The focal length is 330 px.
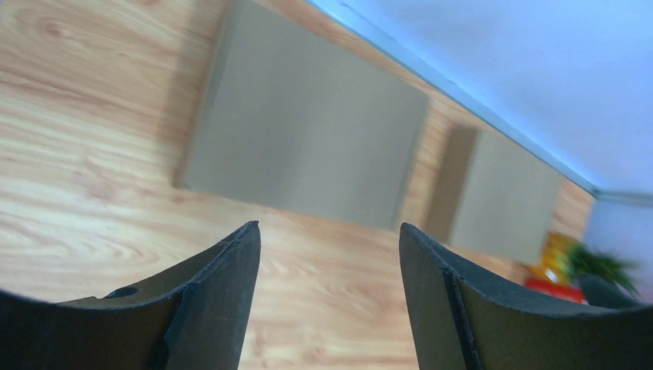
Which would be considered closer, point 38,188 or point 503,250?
point 38,188

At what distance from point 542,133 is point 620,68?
244 millimetres

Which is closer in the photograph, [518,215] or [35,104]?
[35,104]

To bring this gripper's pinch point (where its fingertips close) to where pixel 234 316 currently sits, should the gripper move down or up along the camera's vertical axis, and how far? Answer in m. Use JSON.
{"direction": "down", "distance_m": 0.024}

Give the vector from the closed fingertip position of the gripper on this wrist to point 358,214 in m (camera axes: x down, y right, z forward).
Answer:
(0.015, 0.033, 0.259)

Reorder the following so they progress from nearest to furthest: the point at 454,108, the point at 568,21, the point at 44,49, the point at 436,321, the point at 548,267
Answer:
the point at 436,321, the point at 44,49, the point at 568,21, the point at 454,108, the point at 548,267

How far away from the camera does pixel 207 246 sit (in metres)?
0.38

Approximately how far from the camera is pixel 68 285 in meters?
0.31

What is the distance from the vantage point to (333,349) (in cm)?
48.1

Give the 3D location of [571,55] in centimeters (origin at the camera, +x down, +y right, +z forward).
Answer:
(-15.5, 28.0, 38.4)

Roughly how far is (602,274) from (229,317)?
2.366ft

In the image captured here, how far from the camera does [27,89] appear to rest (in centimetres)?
28.2

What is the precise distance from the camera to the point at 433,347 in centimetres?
9.8

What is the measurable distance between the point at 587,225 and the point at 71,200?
1.05 metres

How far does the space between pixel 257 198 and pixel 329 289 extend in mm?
194

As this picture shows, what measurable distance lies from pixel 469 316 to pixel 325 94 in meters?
0.32

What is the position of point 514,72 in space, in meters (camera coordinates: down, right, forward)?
(-0.160, 0.252, 0.456)

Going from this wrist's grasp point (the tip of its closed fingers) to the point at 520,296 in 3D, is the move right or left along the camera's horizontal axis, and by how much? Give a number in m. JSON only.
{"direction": "right", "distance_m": 0.043}

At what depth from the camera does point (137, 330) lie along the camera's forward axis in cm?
5.4

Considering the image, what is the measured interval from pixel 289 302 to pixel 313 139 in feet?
0.71

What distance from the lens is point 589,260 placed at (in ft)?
2.04

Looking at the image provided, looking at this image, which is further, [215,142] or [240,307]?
[215,142]

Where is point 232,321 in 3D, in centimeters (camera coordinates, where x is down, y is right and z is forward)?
(4.3, -3.2, 10.6)

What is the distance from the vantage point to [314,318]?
1.502 feet

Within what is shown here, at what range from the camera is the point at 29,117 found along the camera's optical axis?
0.28 metres

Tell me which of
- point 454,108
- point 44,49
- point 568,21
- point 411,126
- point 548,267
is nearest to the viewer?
point 44,49

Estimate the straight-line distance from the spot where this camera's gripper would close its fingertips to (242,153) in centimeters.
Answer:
20.2
